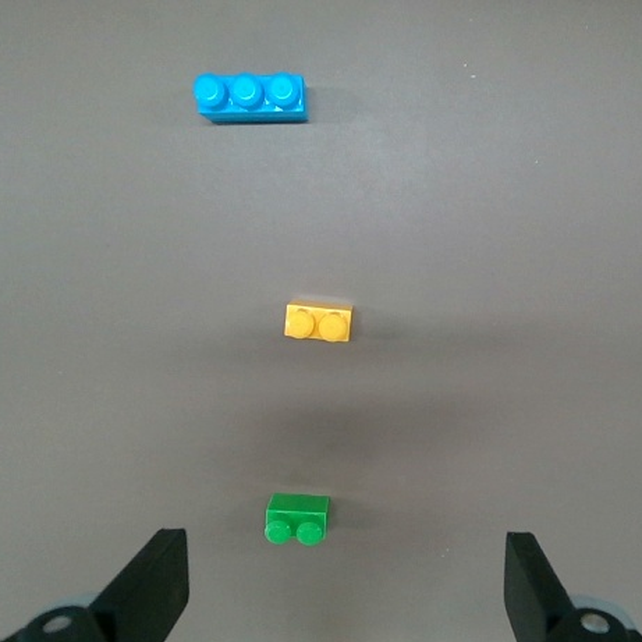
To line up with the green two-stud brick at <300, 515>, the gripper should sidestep left.
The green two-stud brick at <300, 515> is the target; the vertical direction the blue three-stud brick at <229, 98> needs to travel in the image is down.
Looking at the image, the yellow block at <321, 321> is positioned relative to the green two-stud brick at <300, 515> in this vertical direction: up.
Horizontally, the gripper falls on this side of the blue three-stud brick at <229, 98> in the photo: right
